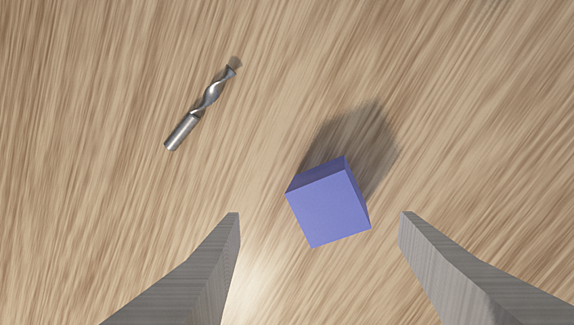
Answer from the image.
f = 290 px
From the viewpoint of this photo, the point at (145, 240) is 303 millimetres away.
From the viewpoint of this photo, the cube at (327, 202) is 207 millimetres away.
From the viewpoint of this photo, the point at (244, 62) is 241 millimetres away.
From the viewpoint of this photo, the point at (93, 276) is 328 millimetres away.
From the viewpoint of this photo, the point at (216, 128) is 259 millimetres away.
